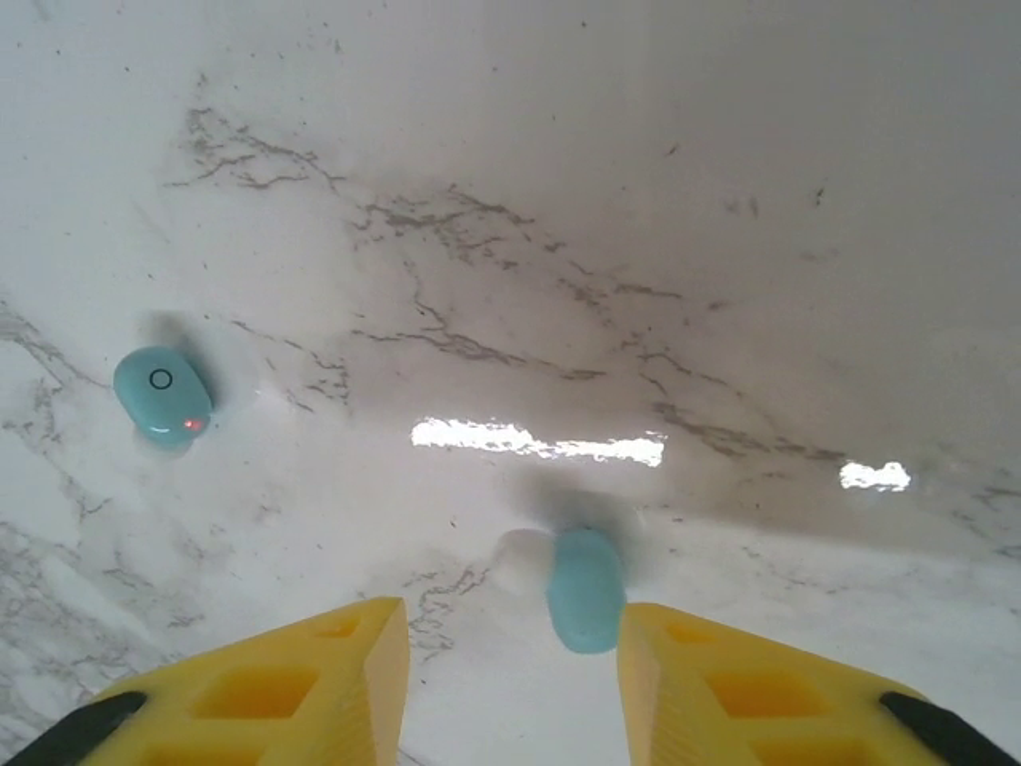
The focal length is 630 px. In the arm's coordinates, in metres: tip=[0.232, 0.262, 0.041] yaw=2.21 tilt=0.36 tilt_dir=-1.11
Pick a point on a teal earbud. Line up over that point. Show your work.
Teal earbud: at (586, 591)
Where the gripper would land: (565, 526)
Offset right in the picture ≈ 0.007 m
Offset up in the picture ≈ -0.006 m
Picture right, in the arm's axes = (cos(yaw), sin(yaw)) = (cos(2.21), sin(2.21)) = (-0.597, 0.803)
Picture up, in the arm's axes = (-sin(yaw), cos(yaw)) = (-0.803, -0.597)
Move = offset right * picture right + offset up * picture up = 0.007 * (-0.597, 0.803) + (-0.006) * (-0.803, -0.597) = (0.001, 0.009) m
New position = tip + move = (0.232, 0.262) + (0.001, 0.009) = (0.233, 0.271) m
Length of the move = sqrt(0.001^2 + 0.009^2) = 0.009 m
Lined up before moving (within 0.02 m)? 0.009 < 0.02, so yes
